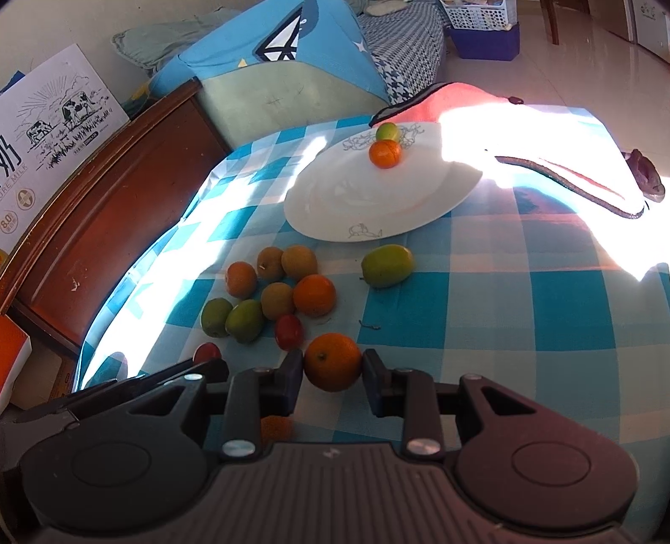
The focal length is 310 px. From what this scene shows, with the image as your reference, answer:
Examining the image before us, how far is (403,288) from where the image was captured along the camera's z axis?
21.6 cm

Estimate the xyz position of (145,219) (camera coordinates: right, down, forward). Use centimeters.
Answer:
(-28.9, -8.3, 41.3)

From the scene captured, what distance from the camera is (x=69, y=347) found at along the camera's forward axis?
299mm

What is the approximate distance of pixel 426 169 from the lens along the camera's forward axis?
11.19 inches

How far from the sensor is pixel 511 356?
15.7cm

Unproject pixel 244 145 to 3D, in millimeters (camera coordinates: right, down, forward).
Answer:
(-167, -234, 532)

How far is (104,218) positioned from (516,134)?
510 mm

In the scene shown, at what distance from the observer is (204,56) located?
416mm

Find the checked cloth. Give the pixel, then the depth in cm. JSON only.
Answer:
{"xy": [524, 327], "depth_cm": 16.4}

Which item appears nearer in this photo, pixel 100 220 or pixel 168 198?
pixel 100 220

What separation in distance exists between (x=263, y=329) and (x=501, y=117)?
0.31 metres

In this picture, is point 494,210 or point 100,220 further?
point 100,220

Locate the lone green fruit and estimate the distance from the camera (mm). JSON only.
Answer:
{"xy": [387, 265], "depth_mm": 206}

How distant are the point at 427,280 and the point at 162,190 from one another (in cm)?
43.2

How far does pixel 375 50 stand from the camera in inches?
21.56

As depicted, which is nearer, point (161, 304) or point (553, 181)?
point (553, 181)

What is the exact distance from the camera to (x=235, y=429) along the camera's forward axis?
0.06 m

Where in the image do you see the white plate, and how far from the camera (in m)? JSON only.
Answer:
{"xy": [377, 209], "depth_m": 0.272}

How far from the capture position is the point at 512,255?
0.20 metres

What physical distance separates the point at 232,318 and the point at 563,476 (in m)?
0.23
